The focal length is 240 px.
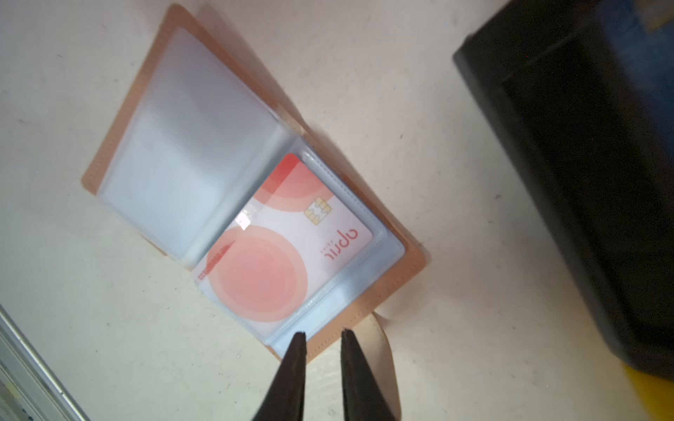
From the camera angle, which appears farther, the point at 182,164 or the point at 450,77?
the point at 182,164

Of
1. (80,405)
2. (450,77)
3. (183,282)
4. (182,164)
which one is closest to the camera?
(450,77)

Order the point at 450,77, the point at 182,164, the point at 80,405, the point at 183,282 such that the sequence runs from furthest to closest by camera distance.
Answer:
the point at 80,405 > the point at 183,282 > the point at 182,164 > the point at 450,77

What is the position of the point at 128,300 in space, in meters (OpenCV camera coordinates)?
(-0.131, 0.057, 0.159)

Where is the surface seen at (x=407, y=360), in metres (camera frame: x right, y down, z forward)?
(0.047, 0.079, 0.131)

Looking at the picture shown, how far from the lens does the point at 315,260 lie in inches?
4.63

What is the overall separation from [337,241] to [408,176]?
44mm

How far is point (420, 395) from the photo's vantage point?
0.14 metres

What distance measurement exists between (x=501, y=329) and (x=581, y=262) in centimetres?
5.6

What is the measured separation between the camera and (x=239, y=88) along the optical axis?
0.11 metres

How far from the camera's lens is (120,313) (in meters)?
0.16

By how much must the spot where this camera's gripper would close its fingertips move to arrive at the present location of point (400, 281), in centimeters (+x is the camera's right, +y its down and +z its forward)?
(3.9, -1.7, 2.3)

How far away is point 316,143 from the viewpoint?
11.3 centimetres

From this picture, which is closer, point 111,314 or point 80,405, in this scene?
point 111,314

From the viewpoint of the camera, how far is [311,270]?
119mm

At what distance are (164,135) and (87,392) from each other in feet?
0.72

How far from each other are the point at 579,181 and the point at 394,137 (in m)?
0.06

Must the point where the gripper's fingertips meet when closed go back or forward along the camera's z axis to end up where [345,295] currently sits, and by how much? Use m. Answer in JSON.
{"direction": "forward", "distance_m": 0.026}

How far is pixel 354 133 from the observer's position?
0.359ft

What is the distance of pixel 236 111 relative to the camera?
0.11 metres

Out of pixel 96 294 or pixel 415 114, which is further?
pixel 96 294

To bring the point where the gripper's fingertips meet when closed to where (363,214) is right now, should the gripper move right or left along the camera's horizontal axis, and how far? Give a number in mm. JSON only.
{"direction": "right", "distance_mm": 20}

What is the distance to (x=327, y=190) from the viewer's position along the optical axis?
10.8 centimetres

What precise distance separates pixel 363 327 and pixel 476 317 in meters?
0.06

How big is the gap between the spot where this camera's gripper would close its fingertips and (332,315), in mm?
31

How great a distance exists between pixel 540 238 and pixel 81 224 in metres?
0.26

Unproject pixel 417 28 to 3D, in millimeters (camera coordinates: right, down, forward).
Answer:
(38, -69, 96)
